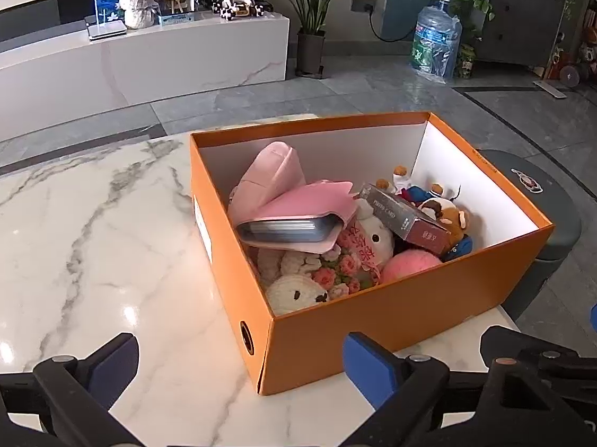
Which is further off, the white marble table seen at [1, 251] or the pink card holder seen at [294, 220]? white marble table
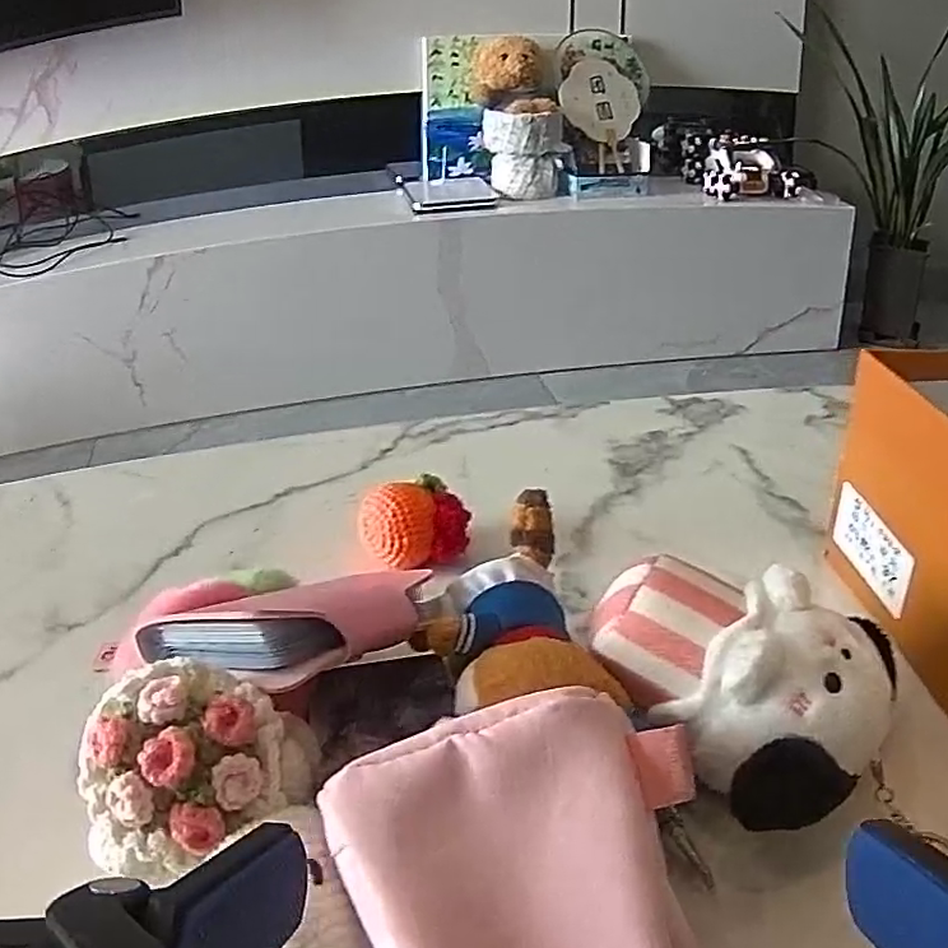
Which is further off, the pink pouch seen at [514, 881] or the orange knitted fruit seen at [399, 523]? orange knitted fruit
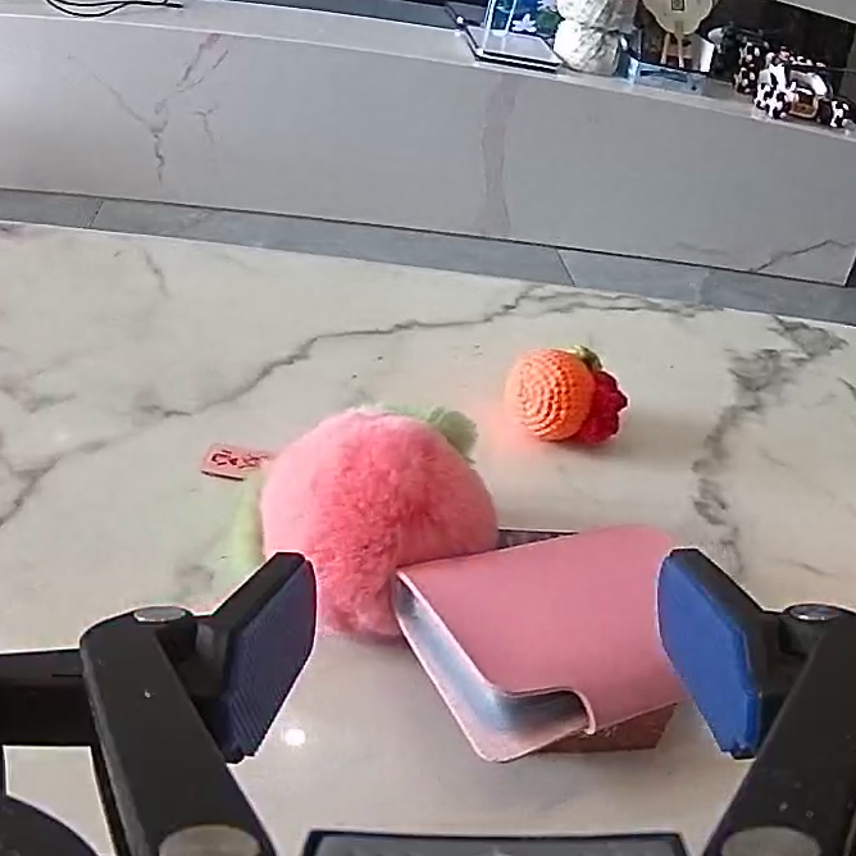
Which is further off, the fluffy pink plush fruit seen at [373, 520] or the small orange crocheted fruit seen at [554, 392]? small orange crocheted fruit
